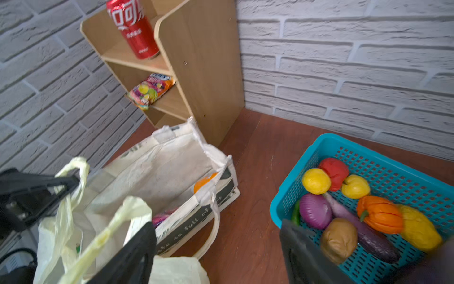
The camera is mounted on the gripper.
Operator: Please estimate how far the purple onion seen at (316, 213) lies ahead of the gripper tips along its pointing axis.
Robot: 18.5 centimeters
Operator: Quick one: lateral offset from the jaws to the purple onion seen at (316, 213)?
Robot: right 22.4 centimeters
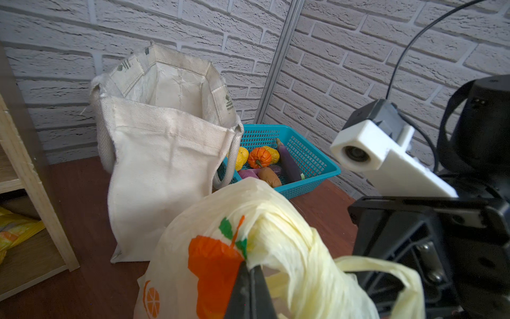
Operator: Please estimate how far the plastic bag seen at (243, 223) lies ahead of the gripper tips along its pointing axis.
Robot: 0.9 centimeters
Operator: Quick one: lateral offset from the jaws to the plastic bag seen at (243, 223)?
Robot: left 0.3 centimeters
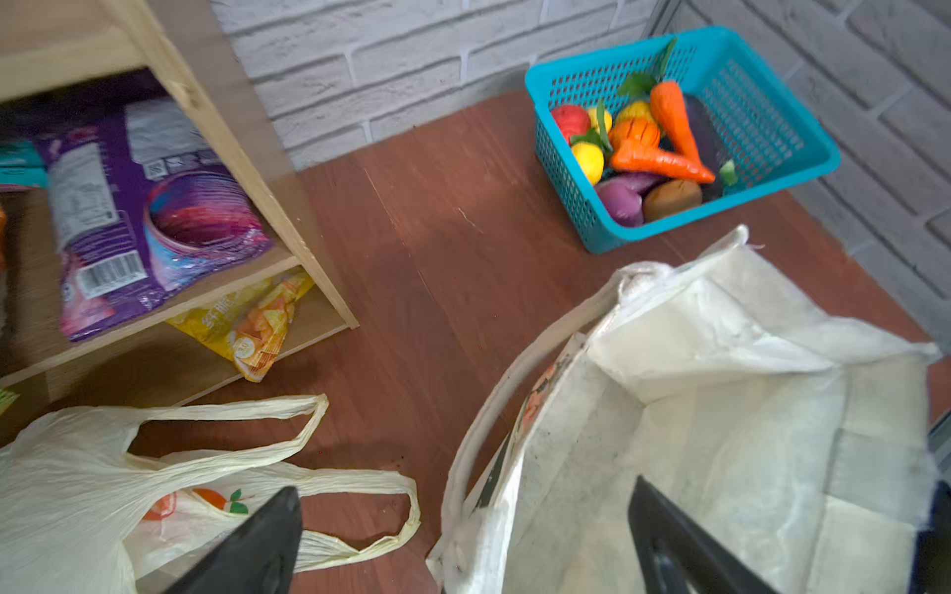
Operator: Please estimate how far the plastic bag seen at (242, 324) lies ahead of the gripper tips along its pointing axis.
Robot: 26.4 centimeters
Operator: Quick one: lateral offset from the jaws to the purple snack packet seen at (156, 221)?
Robot: left 20.7 centimeters
